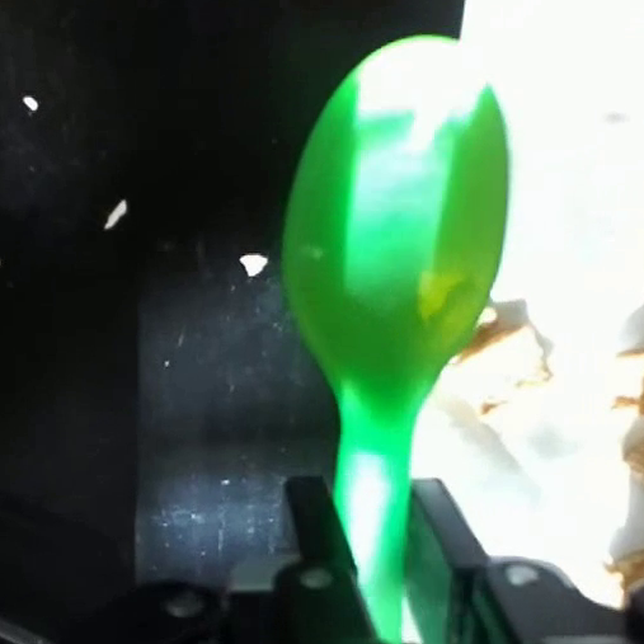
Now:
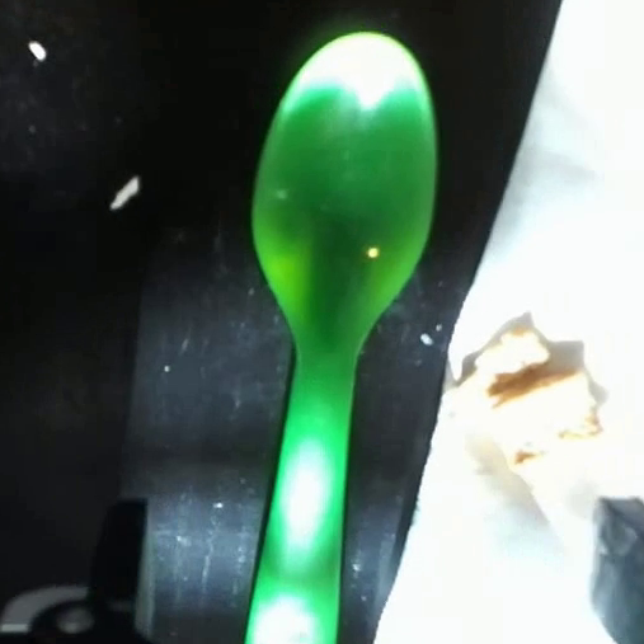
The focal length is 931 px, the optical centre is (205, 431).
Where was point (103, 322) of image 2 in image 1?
[107, 328]
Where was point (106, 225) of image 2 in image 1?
[101, 243]
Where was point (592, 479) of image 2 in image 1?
[551, 421]
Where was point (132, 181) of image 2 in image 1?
[120, 203]
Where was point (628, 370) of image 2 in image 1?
[568, 320]
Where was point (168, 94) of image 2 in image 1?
[143, 126]
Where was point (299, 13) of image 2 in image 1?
[245, 46]
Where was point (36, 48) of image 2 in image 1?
[29, 101]
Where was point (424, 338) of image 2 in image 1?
hidden
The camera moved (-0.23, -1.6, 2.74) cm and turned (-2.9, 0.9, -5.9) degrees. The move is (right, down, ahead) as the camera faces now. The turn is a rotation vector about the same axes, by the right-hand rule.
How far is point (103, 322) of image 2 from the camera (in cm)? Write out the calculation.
In image 1: (107, 328)
Lens distortion: small
With the camera's turn undone = (107, 328) rotated by (2.9, -0.9, 5.9) degrees = (105, 269)
Shift in y = 269 − 322 = -53 px
Pixels from centre = 269 − 431 = -162 px
Depth = (focal length × move down − pixels from centre × move ahead) ÷ shift = (931 × (-1.6) − (-162) × 2.74) ÷ (-53) = (-1489.6 − (-443.88)) ÷ (-53) = -1045.72 ÷ (-53) = 19.7 cm
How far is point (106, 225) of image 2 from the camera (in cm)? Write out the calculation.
In image 1: (101, 243)
Lens distortion: small
With the camera's turn undone = (101, 243) rotated by (2.9, -0.9, 5.9) degrees = (107, 182)
Shift in y = 182 − 225 = -43 px
Pixels from centre = 182 − 431 = -249 px
Depth = (focal length × move down − pixels from centre × move ahead) ÷ shift = (931 × (-1.6) − (-249) × 2.74) ÷ (-43) = (-1489.6 − (-682.26)) ÷ (-43) = -807.34 ÷ (-43) = 18.8 cm
